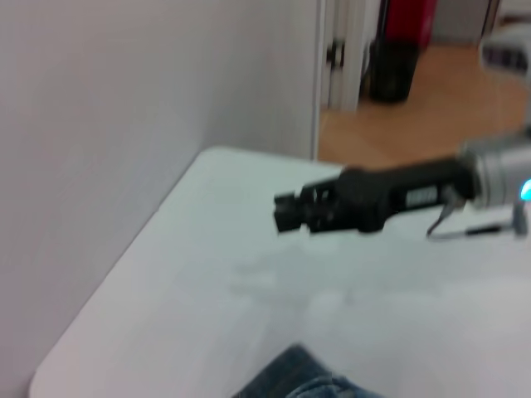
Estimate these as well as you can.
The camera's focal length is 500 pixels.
Can I get the width of the dark bin at <393, 58>? In m, please. Leave out the unit.
=> 0.18
Give me a length estimate for the dark bin at <393, 58>. In m, please. Leave out the unit.
=> 0.26
distance from camera to the dark bin at <393, 58>? In m, please. Leave out the unit.
=> 2.13
